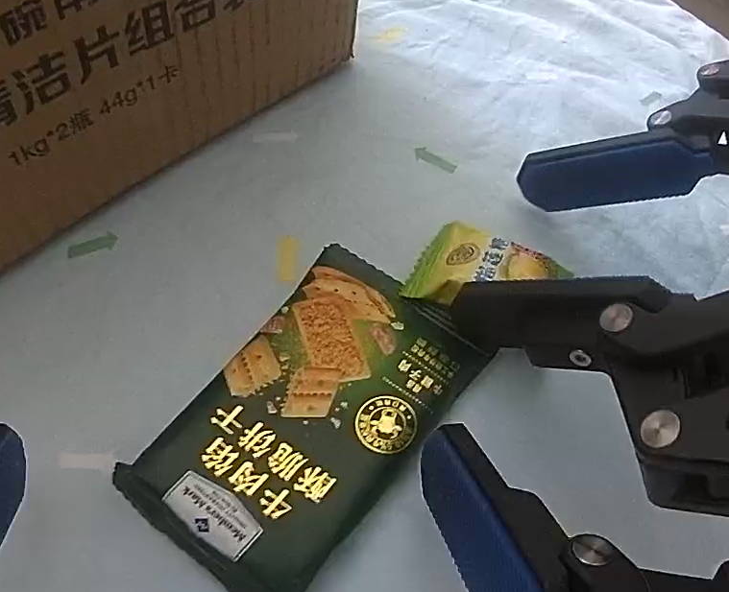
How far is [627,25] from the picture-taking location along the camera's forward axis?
0.835 ft

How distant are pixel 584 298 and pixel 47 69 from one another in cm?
12.7

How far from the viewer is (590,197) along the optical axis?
0.16 meters

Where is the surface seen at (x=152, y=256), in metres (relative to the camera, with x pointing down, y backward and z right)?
(-0.011, -0.157, -0.059)

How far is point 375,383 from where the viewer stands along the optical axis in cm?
13.6

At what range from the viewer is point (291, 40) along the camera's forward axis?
172mm

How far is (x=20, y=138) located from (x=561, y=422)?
0.15m

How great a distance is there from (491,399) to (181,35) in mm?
123

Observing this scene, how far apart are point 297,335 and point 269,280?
0.085 feet

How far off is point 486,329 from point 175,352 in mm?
77

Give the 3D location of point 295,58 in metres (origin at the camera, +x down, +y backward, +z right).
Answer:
(-0.077, -0.180, -0.020)

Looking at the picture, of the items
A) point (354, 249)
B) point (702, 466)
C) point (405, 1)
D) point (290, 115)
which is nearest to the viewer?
point (702, 466)

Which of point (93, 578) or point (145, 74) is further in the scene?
point (145, 74)

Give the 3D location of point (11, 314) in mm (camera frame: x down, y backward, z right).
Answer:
(6, -142, -96)

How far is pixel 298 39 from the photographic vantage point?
17.5cm

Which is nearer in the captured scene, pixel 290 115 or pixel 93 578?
pixel 93 578

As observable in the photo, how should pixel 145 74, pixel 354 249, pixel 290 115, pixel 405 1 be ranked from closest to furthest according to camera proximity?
pixel 145 74, pixel 354 249, pixel 290 115, pixel 405 1

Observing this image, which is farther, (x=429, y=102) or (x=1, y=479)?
(x=429, y=102)

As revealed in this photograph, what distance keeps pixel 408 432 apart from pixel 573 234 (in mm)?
89

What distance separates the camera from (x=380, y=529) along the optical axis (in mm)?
127

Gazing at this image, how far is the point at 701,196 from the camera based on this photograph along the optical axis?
196 mm

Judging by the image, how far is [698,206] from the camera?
0.19m

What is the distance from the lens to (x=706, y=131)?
0.434 ft
